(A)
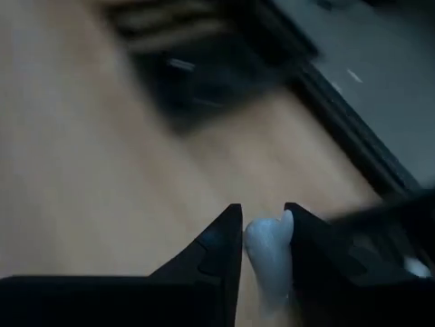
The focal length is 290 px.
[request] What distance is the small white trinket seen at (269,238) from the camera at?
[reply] 9.5cm
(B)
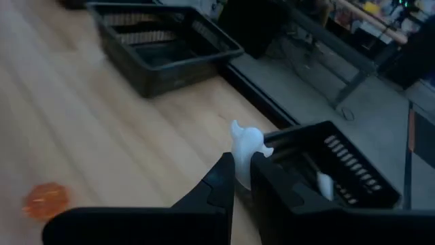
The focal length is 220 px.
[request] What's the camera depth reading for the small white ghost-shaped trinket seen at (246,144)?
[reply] 11.3cm
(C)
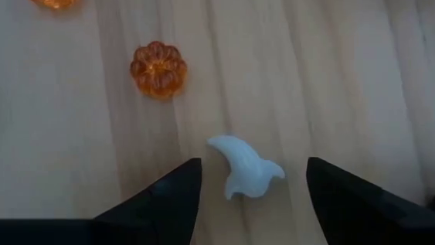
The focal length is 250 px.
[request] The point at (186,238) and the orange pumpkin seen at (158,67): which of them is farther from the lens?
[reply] The orange pumpkin seen at (158,67)
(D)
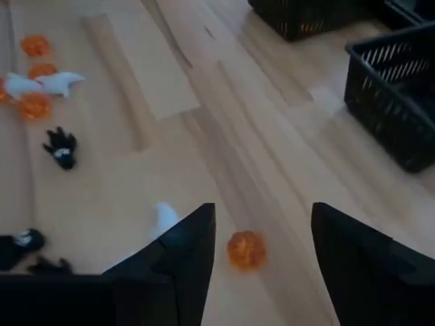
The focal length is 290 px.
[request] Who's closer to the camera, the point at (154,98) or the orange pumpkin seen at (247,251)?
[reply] The orange pumpkin seen at (247,251)
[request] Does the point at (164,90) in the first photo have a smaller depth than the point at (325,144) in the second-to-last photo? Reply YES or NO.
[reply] NO
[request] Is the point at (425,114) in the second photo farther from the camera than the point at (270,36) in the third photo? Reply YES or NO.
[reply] YES
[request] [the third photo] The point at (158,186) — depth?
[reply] 7.8cm
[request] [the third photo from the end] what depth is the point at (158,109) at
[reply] 24.2cm
